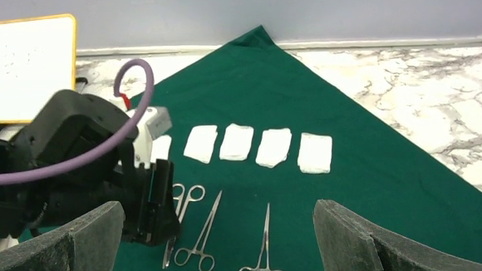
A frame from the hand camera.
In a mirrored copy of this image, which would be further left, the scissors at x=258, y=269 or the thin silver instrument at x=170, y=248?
The scissors.

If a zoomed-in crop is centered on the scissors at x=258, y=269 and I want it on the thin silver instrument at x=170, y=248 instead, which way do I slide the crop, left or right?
Left.

